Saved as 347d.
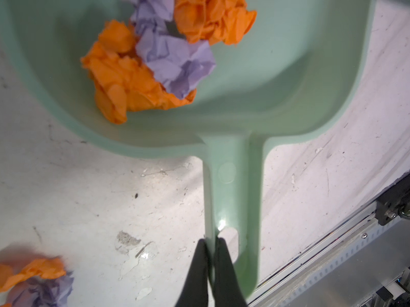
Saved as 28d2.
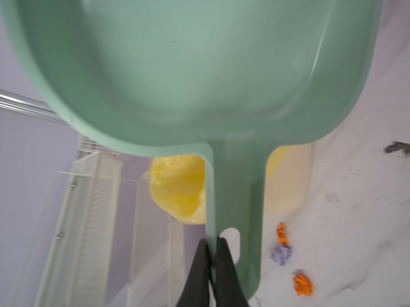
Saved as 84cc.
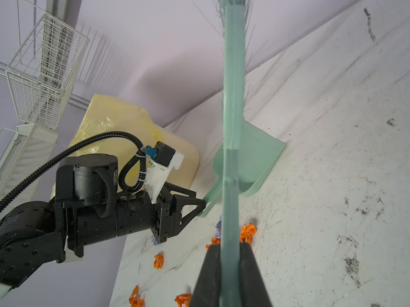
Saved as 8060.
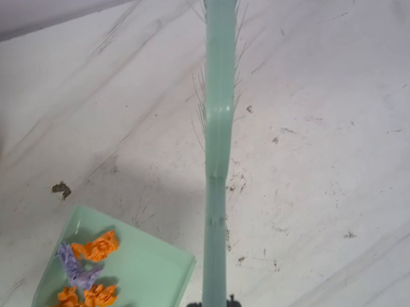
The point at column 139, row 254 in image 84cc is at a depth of 656 millimetres.
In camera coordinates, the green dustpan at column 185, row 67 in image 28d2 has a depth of 94 millimetres.
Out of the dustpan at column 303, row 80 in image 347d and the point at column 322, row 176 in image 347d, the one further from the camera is the point at column 322, row 176 in image 347d.
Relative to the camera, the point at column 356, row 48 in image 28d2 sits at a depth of 94 millimetres.
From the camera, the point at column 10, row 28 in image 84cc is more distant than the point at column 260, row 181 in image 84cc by 190 millimetres.
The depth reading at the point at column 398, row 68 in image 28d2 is 267 millimetres.
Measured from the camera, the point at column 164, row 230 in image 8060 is 345 millimetres away.
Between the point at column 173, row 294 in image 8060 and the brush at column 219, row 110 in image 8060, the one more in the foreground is the brush at column 219, row 110 in image 8060.
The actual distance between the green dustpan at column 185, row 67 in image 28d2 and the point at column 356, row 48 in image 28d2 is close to 98 millimetres.
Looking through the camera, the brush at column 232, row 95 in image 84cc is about 88 millimetres away.
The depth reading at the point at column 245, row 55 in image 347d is 94 millimetres.
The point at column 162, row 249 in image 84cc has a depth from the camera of 555 millimetres.
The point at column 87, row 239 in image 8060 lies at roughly 279 millimetres from the camera.
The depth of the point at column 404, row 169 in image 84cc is 193 millimetres.
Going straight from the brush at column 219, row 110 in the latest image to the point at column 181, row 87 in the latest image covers 312 millimetres.
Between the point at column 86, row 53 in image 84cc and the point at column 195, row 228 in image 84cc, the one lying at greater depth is the point at column 86, row 53 in image 84cc.
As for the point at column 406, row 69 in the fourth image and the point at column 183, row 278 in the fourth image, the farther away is the point at column 406, row 69 in the fourth image.
